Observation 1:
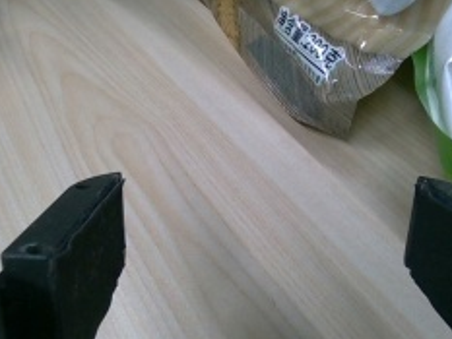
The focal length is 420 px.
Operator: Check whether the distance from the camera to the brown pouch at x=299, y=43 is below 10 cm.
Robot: no
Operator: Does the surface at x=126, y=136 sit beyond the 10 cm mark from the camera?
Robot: yes
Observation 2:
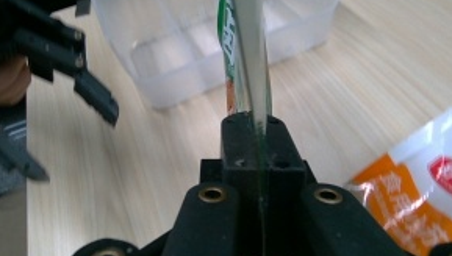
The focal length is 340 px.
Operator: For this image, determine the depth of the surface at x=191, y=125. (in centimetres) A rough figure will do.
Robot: 33 cm
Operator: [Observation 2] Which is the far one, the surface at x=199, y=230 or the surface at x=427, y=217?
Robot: the surface at x=427, y=217
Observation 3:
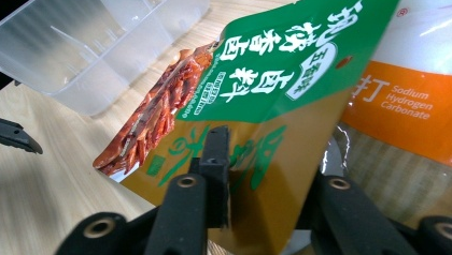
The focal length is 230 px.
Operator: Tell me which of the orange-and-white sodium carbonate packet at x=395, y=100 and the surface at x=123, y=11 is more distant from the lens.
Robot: the surface at x=123, y=11
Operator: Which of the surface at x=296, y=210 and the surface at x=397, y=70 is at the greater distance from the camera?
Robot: the surface at x=397, y=70
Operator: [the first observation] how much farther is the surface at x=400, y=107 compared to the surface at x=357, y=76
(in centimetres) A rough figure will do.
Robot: 2 cm
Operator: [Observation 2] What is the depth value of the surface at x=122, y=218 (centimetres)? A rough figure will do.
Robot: 28 cm
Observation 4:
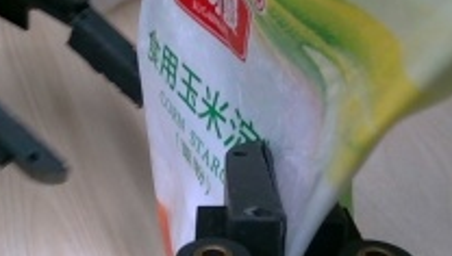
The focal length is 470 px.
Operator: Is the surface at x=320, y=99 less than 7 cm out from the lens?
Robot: no
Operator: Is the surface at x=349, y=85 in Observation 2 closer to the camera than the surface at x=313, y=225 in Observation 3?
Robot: no
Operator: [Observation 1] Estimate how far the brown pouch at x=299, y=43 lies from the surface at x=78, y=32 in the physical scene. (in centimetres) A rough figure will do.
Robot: 13 cm
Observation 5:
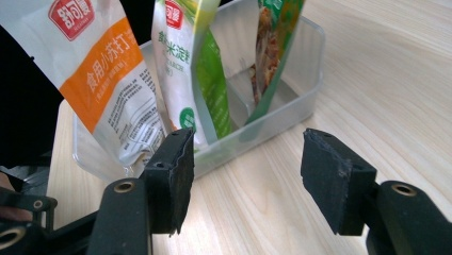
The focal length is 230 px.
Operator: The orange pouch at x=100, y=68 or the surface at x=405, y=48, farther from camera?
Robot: the surface at x=405, y=48
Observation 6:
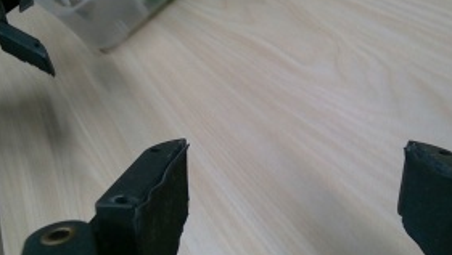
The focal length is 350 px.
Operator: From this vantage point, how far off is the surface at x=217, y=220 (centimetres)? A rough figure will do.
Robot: 19 cm
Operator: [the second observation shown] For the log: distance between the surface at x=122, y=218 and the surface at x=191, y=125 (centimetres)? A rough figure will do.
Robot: 11 cm
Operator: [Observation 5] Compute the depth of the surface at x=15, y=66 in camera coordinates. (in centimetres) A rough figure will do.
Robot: 77 cm
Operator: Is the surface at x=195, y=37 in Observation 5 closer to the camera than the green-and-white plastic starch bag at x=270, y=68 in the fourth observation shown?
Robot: no
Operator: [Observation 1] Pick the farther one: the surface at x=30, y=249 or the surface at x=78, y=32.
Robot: the surface at x=78, y=32
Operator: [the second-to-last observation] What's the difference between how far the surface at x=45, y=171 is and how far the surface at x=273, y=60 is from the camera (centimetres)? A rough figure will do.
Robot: 100 cm
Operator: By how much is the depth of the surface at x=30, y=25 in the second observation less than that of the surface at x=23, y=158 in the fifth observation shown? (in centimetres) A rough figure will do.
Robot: 81 cm
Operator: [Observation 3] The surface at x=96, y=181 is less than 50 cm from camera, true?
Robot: yes
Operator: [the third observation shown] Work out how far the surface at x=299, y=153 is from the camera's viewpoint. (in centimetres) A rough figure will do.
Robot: 8 cm
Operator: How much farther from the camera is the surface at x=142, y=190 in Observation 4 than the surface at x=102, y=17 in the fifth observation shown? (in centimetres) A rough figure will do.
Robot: 7 cm
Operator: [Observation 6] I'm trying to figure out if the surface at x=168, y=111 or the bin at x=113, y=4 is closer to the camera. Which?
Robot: the surface at x=168, y=111
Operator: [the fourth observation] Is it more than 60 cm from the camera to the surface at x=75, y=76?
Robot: no
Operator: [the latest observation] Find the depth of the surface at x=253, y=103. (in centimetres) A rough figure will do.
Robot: 22 cm
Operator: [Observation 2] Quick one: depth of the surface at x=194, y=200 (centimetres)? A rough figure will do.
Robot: 7 cm
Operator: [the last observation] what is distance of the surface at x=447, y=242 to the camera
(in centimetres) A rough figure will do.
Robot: 7 cm
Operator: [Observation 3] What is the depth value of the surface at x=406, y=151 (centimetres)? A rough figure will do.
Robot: 10 cm
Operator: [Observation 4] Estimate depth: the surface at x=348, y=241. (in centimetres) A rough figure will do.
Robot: 8 cm
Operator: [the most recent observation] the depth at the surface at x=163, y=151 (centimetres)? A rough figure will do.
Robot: 9 cm
